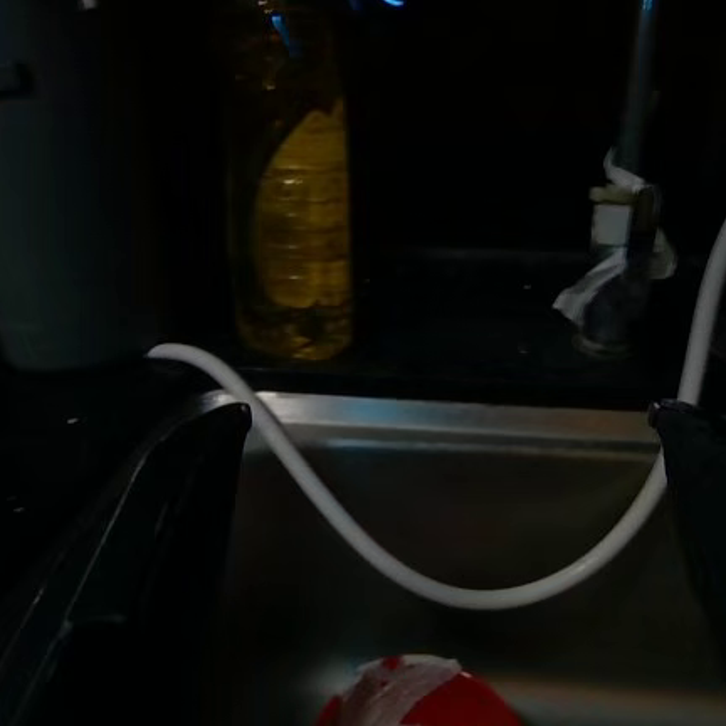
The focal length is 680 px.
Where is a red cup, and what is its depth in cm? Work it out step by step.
Position in the image: (422, 704)
Opposite edges: (331, 695), (501, 695)
Apparent span = 501 - 331 = 170 px
Actual span ~ 10.0 cm
Depth = focal length * actual span / apparent span = 680 * 10.0 / 170 = 40.0 cm
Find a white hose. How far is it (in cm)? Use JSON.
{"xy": [447, 594], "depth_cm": 38.3}
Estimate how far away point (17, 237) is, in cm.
37.9
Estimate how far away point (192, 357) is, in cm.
41.8
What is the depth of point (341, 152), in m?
0.399
